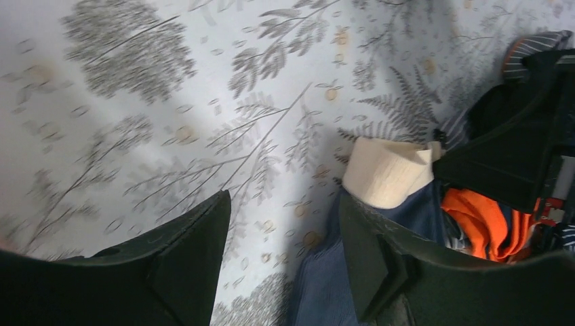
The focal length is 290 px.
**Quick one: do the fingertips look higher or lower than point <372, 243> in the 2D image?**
Higher

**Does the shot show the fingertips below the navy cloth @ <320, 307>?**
No

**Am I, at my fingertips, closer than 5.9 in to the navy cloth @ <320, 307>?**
Yes

